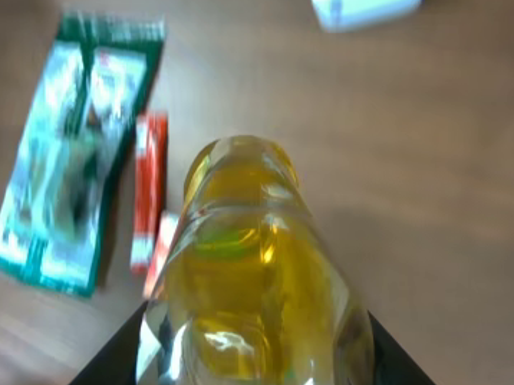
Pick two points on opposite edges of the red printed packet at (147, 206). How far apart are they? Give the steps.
Physical size ~ 15.9 cm
Opposite edges: (144, 272), (153, 113)
Size in pixels = sqrt((153 - 144)**2 + (272 - 113)**2) = 159 px
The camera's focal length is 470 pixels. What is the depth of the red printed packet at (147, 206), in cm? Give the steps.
Distance = focal length * physical size / size in pixels = 470 * 15.9 / 159 = 47.0 cm
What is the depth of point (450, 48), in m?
0.397
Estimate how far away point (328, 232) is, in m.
0.410
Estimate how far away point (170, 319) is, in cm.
7.8
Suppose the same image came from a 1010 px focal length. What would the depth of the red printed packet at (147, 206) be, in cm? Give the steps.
Distance = focal length * physical size / size in pixels = 1010 * 15.9 / 159 = 101.0 cm
